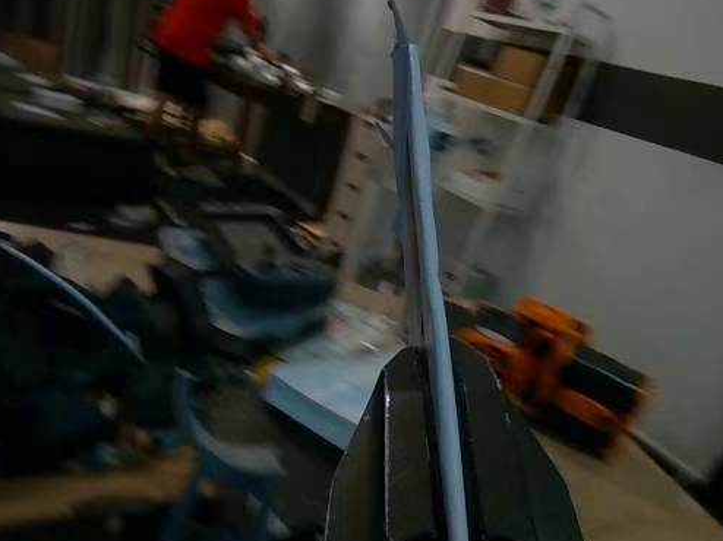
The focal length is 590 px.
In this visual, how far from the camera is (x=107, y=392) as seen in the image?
321 mm

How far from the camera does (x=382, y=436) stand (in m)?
0.08

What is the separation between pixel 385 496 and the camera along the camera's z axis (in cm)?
7.0

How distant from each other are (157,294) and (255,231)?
0.903 feet

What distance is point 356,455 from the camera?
77 mm

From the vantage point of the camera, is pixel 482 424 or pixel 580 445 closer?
pixel 482 424

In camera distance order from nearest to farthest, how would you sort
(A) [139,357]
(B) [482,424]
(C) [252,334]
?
(B) [482,424] → (A) [139,357] → (C) [252,334]

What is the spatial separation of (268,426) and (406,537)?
31.5 centimetres

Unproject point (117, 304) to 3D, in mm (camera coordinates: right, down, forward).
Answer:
(-141, 20, 350)

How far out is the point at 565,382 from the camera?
54.8cm

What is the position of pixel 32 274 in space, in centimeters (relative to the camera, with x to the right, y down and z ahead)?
(-18.1, 0.2, 33.5)

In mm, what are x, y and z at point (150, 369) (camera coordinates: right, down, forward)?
(-117, 55, 336)

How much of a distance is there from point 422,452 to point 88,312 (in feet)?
0.98

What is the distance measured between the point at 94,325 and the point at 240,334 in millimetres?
135

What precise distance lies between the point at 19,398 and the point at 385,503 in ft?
0.97

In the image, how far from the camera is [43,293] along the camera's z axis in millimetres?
333

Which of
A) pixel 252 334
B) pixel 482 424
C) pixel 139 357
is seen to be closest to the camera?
pixel 482 424

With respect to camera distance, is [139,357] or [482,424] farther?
[139,357]

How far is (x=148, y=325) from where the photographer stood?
13.74 inches

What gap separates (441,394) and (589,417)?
20.42 inches

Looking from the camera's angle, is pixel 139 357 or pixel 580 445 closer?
pixel 139 357

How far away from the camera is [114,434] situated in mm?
313

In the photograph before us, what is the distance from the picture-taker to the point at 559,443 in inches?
22.04
